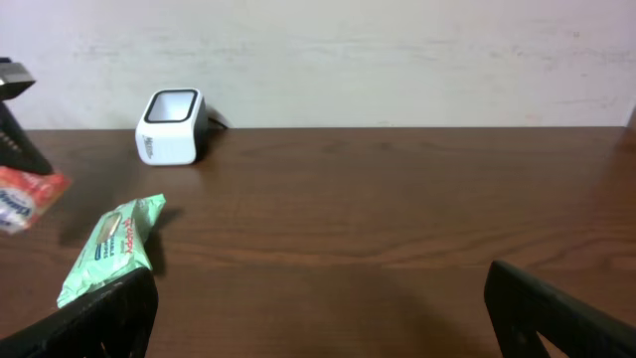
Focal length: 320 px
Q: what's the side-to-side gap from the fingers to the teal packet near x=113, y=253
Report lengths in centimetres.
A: Best guess: 18.6 centimetres left.
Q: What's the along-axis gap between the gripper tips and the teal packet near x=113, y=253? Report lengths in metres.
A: Looks like 0.166 metres.
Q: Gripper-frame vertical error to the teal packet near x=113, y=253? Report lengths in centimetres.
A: Move 11.4 centimetres down.
